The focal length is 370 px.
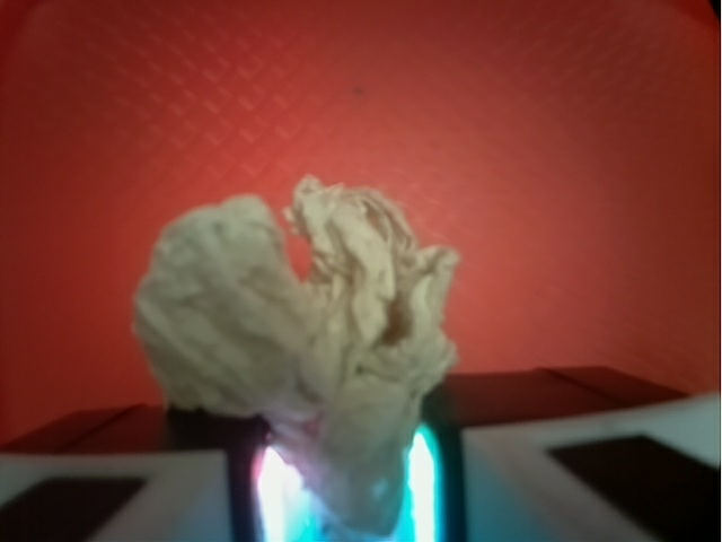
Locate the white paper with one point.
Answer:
(306, 340)

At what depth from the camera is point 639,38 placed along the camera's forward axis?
130 mm

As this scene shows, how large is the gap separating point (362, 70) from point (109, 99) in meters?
0.083

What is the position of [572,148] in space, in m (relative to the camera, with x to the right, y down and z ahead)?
(0.081, -0.045, 0.126)

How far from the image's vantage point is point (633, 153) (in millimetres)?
128

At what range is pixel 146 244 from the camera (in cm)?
11.4

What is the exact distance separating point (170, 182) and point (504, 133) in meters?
0.111

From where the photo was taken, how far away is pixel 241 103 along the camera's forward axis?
0.117 meters

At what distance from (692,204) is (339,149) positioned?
0.447 feet

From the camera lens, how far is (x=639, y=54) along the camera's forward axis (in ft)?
0.426

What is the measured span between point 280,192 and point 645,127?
137mm

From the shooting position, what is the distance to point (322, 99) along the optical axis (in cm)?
11.9

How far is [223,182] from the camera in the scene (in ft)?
0.381

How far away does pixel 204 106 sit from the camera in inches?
4.58

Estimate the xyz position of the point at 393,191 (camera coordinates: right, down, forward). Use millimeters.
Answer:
(16, -27, 120)
